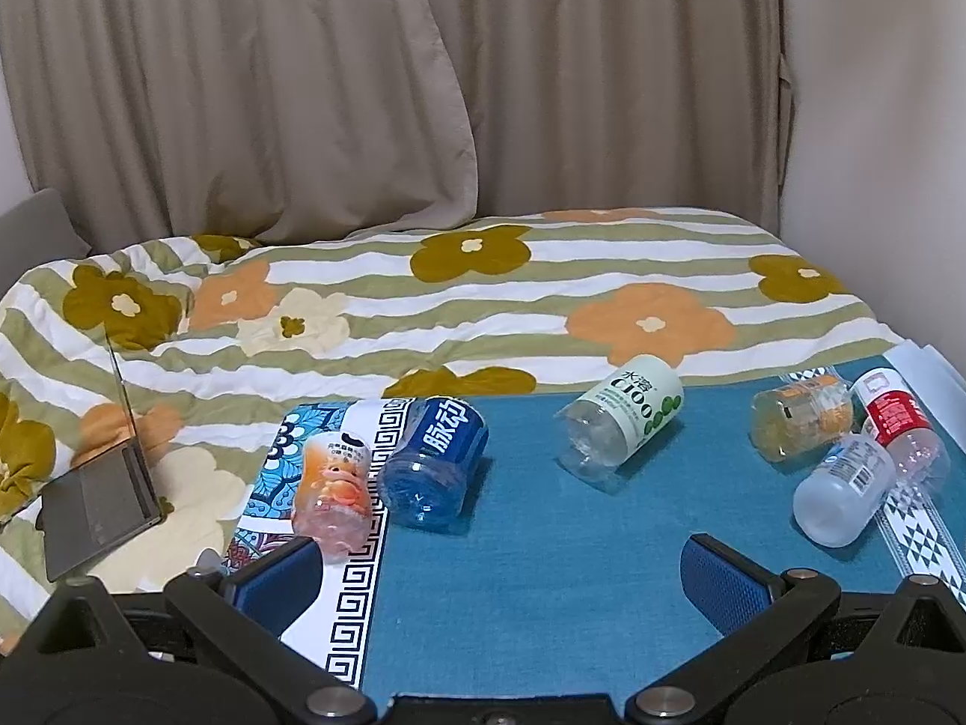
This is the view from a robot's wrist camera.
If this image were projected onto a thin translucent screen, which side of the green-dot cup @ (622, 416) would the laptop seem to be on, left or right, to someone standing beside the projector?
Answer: left
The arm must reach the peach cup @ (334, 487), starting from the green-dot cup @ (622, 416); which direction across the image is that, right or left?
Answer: left
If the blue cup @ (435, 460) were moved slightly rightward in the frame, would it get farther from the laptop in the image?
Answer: yes
